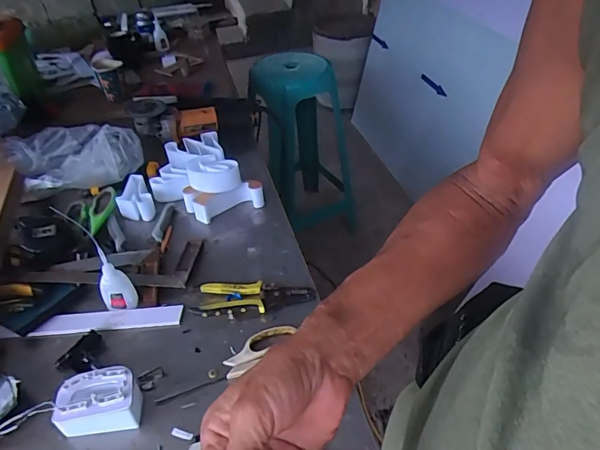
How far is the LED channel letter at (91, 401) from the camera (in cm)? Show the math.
Edge pixels: (54, 401), (142, 401)
Actual size parallel to the image plane: about 10.1 cm
Size in the image = 142 - 54 = 88 px
Focal length: about 440 px
Distance from the camera = focal length * actual size / size in the image = 440 * 10.1 / 88 = 50.5 cm
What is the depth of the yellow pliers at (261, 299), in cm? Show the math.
Edge pixels: (190, 305), (315, 299)
Actual size parallel to the image plane: about 17.8 cm
Size in the image = sqrt((315 - 190)^2 + (305 - 299)^2) = 125 px
Distance from the camera = focal length * actual size / size in the image = 440 * 17.8 / 125 = 62.7 cm
